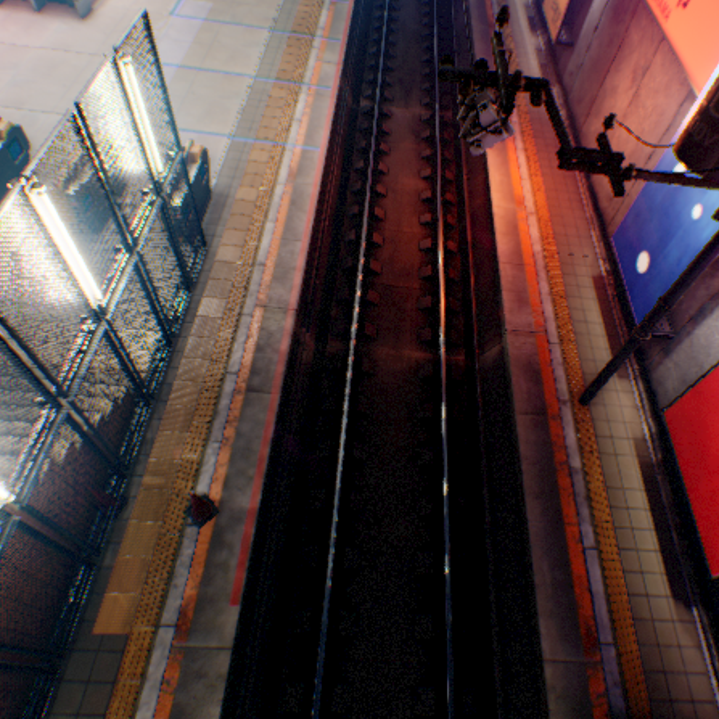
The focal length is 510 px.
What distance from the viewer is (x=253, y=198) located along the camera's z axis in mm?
12533

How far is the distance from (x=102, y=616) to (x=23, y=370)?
13.1ft

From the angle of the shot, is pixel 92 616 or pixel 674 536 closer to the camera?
pixel 92 616

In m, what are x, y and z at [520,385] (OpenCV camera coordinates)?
(3.26, 0.49, 10.13)

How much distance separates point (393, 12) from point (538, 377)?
18.8 metres

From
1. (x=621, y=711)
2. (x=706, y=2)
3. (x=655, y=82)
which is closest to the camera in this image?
(x=621, y=711)

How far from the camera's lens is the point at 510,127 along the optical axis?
487cm

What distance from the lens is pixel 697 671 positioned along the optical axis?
7614mm

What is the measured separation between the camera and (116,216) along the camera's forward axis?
7377mm

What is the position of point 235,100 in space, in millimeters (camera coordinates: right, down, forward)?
(-3473, -7420, 14626)

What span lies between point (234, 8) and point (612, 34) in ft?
41.1

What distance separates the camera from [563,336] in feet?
35.5

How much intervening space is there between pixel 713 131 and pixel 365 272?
9.00 meters

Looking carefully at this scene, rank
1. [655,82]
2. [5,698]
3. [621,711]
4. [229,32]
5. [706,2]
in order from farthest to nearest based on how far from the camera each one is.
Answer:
[229,32] > [655,82] > [706,2] > [621,711] > [5,698]

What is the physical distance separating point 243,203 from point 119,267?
5384 mm

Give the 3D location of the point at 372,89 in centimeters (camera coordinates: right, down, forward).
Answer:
(50, -961, 1771)

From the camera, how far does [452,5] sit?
69.8 feet

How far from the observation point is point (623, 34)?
39.3ft

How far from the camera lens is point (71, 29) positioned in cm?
1600

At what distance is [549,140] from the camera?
579 inches

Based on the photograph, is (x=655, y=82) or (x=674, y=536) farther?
(x=655, y=82)

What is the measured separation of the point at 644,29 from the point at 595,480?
10.3 meters

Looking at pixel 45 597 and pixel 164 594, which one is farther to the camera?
pixel 164 594
